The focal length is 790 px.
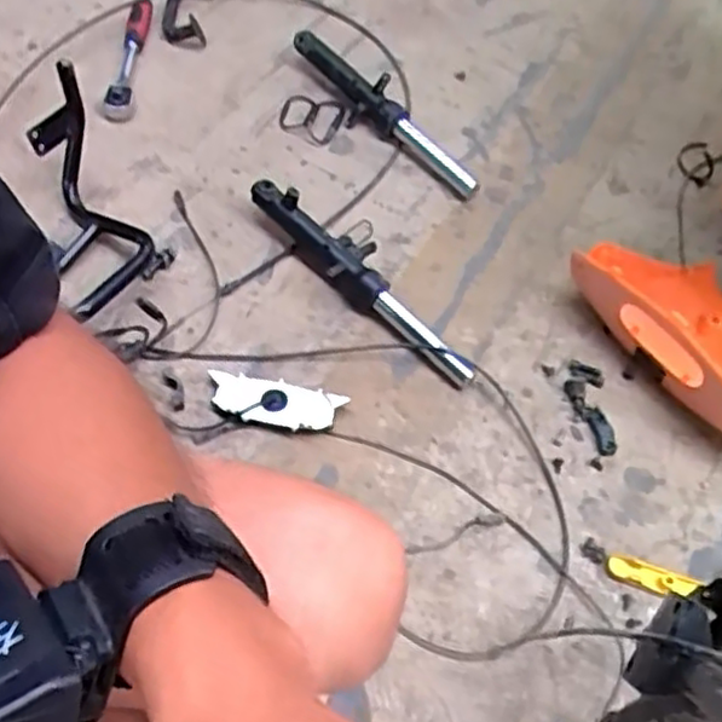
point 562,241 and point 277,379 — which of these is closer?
point 277,379

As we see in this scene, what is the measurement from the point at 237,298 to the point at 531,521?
1.331ft

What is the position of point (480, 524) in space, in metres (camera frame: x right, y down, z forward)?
(0.121, 0.165, 0.794)

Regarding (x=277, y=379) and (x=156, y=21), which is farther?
(x=156, y=21)

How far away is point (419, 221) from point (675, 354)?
0.332 m

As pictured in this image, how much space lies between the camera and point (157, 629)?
23.7cm

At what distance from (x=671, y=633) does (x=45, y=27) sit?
1.152m

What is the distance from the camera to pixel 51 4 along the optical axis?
3.778ft

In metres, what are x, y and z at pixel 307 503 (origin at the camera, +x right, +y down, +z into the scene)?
(-0.023, 0.063, 0.345)

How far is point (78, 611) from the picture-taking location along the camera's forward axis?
255 mm

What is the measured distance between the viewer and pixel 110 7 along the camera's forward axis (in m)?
1.113

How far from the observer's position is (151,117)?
102.0 centimetres

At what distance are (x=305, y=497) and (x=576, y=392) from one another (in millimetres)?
592

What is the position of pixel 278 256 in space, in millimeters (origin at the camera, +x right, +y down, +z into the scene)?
(-96, -121, 938)

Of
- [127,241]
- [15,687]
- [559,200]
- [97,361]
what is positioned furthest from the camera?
[559,200]

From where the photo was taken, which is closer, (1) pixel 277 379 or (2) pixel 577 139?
(1) pixel 277 379

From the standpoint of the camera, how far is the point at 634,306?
2.789 feet

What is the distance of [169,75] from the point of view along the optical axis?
1051mm

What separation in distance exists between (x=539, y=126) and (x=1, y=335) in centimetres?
87.7

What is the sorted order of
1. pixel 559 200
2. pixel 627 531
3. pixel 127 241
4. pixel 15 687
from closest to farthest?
1. pixel 15 687
2. pixel 627 531
3. pixel 127 241
4. pixel 559 200

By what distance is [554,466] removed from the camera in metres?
0.839

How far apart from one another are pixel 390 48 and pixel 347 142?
15.5 centimetres

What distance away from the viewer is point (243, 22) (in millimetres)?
1108
